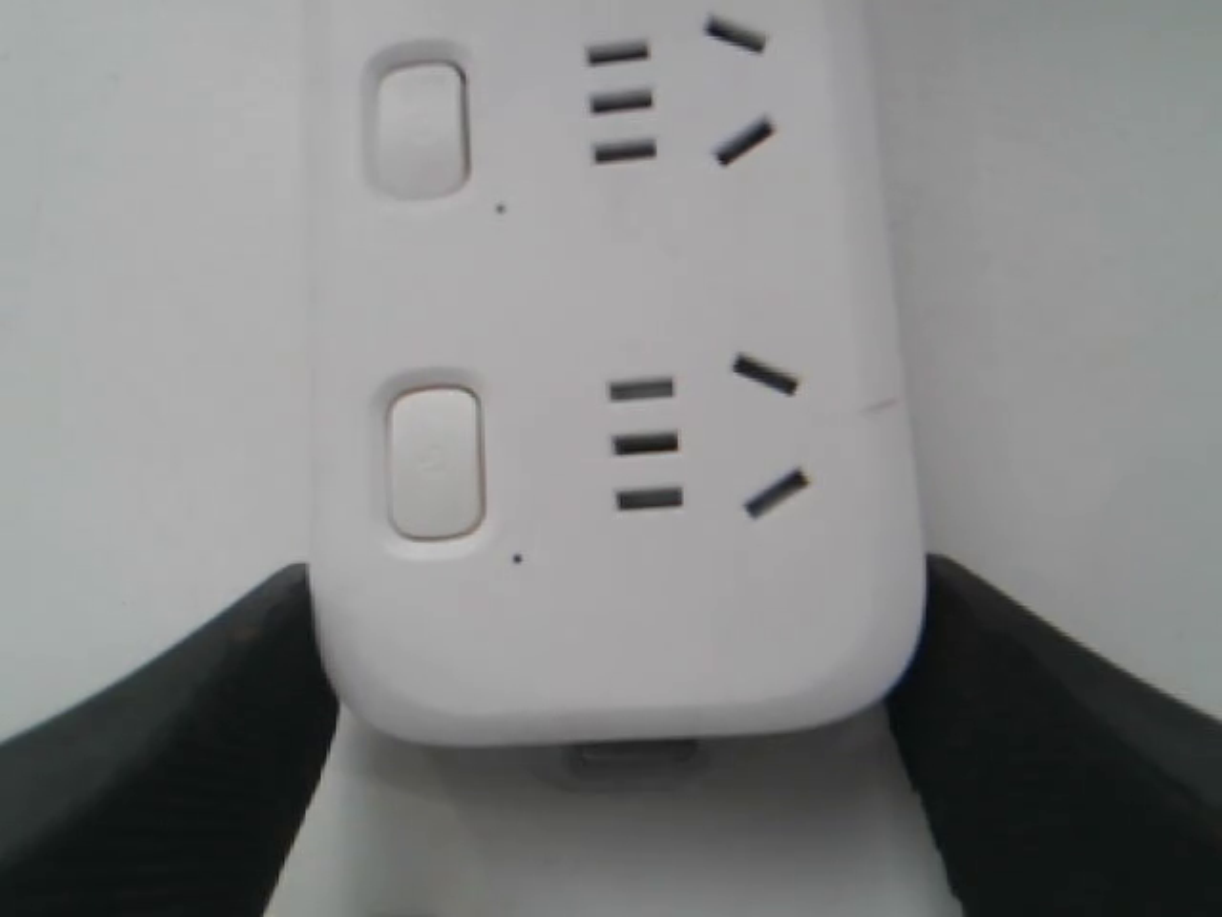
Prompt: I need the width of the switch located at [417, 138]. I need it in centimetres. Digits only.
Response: 1.1

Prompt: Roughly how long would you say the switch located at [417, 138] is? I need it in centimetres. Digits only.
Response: 1.7

